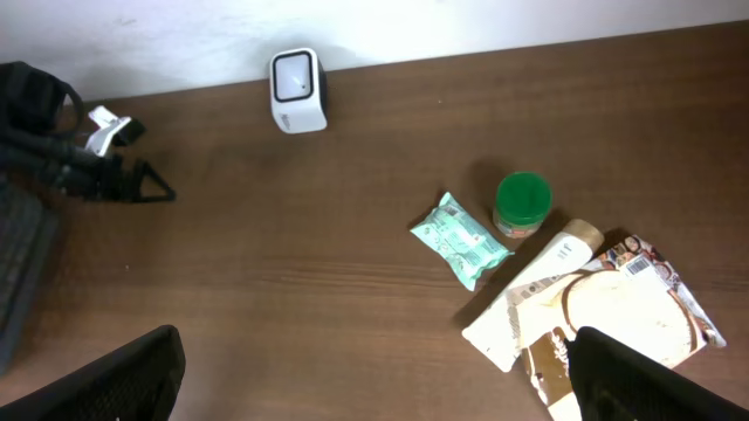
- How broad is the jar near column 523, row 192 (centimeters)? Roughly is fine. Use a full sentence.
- The width across the jar near column 523, row 192 works out to 6 centimeters.
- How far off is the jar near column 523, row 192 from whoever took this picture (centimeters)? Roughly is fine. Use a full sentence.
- Measured from the camera, the jar near column 523, row 192 is 47 centimeters away.
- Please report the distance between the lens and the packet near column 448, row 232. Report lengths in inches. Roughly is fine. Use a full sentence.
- From the lens, the packet near column 448, row 232 is about 21 inches away.
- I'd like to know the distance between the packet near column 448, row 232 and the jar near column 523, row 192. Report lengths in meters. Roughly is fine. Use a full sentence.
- The distance of the packet near column 448, row 232 from the jar near column 523, row 192 is about 0.11 meters.
